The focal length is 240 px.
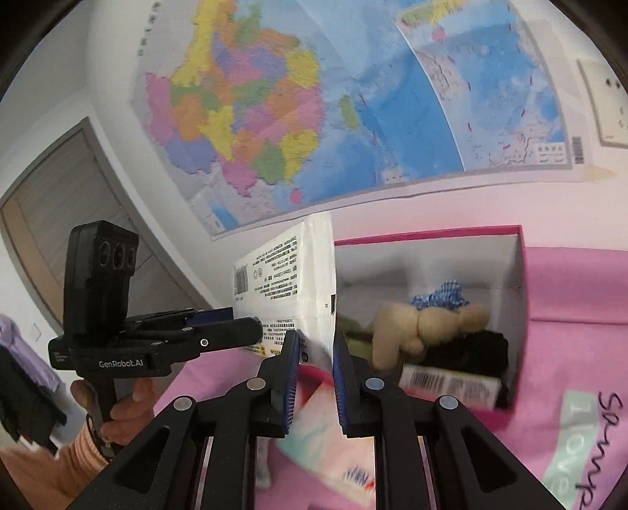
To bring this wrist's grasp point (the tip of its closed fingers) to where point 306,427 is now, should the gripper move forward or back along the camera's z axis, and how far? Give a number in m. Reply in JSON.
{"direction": "forward", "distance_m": 0.064}

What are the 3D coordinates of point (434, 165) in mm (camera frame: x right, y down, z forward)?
(133, -124, 226)

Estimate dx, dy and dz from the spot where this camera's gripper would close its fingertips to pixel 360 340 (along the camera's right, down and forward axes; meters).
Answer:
(0.046, 0.030, 0.114)

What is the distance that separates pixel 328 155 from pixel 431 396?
30.2 cm

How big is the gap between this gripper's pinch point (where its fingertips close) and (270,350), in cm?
4.1

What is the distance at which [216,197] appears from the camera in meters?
0.56

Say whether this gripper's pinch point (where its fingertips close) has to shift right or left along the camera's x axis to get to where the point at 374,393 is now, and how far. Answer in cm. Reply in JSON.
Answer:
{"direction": "right", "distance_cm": 1.9}

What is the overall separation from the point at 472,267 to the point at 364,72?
0.817 ft

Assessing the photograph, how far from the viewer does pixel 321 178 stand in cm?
33.7

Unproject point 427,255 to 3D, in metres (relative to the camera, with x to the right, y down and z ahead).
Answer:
(0.132, -0.024, 0.264)

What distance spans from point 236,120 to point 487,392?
0.48 m

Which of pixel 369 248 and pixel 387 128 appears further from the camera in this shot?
pixel 369 248

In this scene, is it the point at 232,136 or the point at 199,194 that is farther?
the point at 199,194

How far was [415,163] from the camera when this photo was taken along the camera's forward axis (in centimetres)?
23.8

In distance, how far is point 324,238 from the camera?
0.13 metres

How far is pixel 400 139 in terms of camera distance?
0.747 feet

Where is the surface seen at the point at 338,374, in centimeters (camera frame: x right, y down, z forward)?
(0.9, 3.7, 8.7)

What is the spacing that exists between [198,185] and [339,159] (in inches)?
18.30

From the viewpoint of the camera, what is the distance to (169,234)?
1176mm

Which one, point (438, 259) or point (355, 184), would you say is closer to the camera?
point (438, 259)

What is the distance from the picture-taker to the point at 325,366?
4.49 inches

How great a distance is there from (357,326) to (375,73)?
28.4cm

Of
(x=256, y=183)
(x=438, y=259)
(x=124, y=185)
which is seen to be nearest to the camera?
(x=438, y=259)

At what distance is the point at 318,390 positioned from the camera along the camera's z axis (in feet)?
0.74

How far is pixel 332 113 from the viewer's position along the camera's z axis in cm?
24.6

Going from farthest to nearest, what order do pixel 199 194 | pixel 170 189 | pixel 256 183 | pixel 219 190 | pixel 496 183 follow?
pixel 170 189 → pixel 199 194 → pixel 219 190 → pixel 256 183 → pixel 496 183

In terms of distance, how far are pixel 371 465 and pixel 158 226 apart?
5.062 ft
